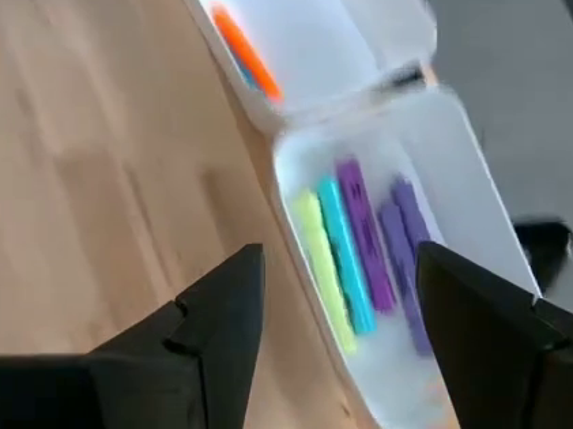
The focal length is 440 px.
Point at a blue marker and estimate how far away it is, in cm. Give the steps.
Location: (354, 285)
Endpoints: (324, 177), (367, 333)
Size in the image = sqrt((367 - 324)^2 + (333 - 177)^2) = 162 px
Physical size ≈ 12.0 cm
Depth = focal length * physical size / size in the image = 440 * 12.0 / 162 = 32.6 cm
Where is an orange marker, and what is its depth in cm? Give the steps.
Location: (251, 61)
Endpoints: (212, 6), (280, 102)
Size in the image = sqrt((280 - 212)^2 + (102 - 6)^2) = 118 px
Physical size ≈ 9.4 cm
Depth = focal length * physical size / size in the image = 440 * 9.4 / 118 = 35.1 cm
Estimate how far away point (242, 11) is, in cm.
36.2
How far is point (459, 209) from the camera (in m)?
0.33
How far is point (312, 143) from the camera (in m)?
0.34
